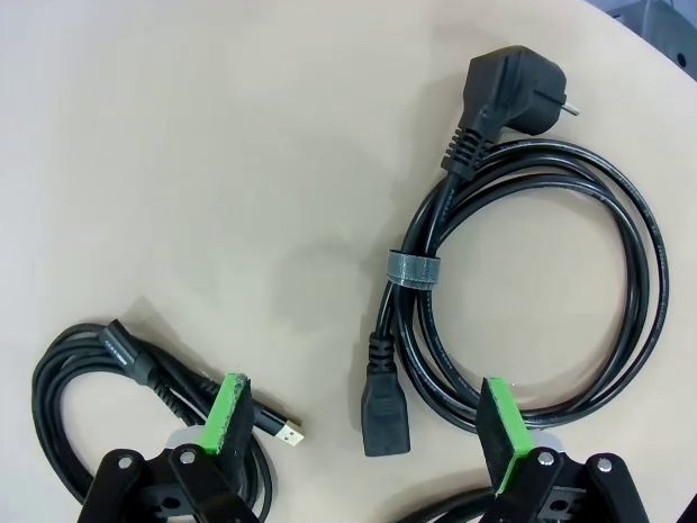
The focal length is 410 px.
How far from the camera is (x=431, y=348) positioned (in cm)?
18.1

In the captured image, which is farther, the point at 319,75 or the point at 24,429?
the point at 24,429

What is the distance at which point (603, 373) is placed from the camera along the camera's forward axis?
190 mm

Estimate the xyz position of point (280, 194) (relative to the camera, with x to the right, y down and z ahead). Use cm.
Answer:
(-3.1, -3.0, 17.9)

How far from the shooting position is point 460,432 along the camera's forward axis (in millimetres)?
201

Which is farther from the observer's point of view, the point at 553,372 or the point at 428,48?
the point at 553,372

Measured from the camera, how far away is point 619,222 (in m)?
0.178

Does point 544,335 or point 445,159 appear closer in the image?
point 445,159

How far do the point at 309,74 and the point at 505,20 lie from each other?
0.101 meters

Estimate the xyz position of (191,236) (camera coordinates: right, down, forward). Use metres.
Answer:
(-0.074, -0.012, 0.182)

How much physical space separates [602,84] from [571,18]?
0.040 meters

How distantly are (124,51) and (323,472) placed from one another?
0.816ft

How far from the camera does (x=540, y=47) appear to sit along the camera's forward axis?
16.8 cm

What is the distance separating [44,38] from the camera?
161mm

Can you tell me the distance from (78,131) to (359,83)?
0.146m

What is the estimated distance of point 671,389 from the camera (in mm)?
202

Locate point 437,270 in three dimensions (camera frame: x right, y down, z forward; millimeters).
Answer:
(37, 4, 168)

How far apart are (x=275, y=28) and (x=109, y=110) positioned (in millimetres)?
92

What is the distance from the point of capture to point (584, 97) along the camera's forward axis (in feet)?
0.565

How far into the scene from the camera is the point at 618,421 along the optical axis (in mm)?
204

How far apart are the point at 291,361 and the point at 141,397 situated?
0.091 m
